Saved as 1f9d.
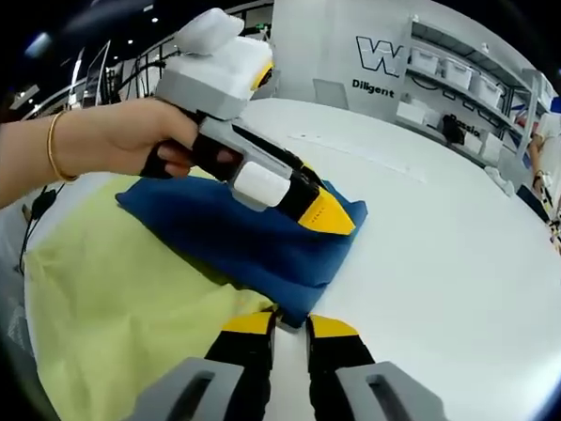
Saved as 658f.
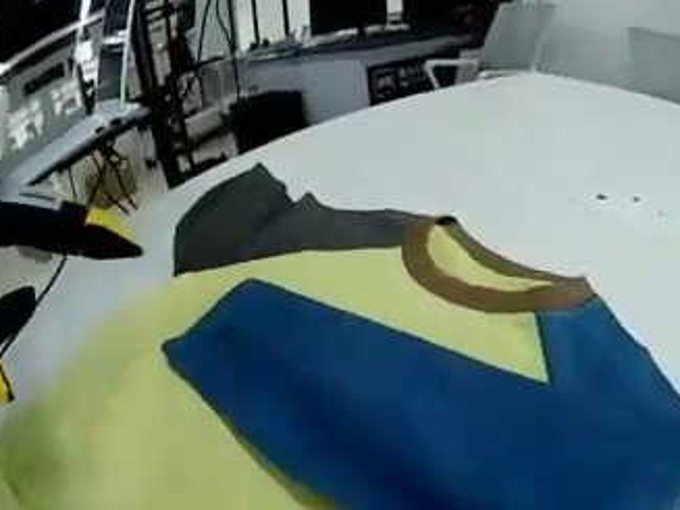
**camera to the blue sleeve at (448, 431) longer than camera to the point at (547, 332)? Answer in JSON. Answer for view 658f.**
{"answer": false}

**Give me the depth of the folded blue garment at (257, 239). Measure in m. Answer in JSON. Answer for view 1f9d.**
{"answer_m": 0.162}

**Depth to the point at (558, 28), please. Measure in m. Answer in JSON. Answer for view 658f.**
{"answer_m": 2.058}

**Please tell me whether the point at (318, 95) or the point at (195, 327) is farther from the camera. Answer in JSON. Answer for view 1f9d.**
{"answer": "point at (318, 95)"}

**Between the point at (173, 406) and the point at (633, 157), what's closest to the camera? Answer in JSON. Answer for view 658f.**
{"answer": "point at (173, 406)"}

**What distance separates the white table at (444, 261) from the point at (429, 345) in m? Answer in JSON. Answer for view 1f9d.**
{"answer_m": 0.101}

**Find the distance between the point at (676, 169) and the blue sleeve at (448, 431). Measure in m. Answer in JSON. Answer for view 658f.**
{"answer_m": 0.425}

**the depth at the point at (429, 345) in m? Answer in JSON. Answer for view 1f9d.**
{"answer_m": 0.089}

